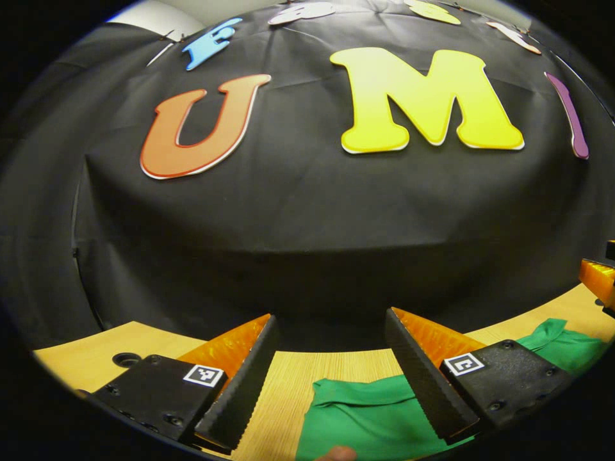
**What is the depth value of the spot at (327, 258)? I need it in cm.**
28.8 cm.

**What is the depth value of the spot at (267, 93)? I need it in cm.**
32.4 cm.

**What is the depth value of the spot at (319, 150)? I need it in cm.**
29.6 cm.

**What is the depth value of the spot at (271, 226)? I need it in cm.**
30.0 cm.

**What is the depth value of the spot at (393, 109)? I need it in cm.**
27.6 cm.

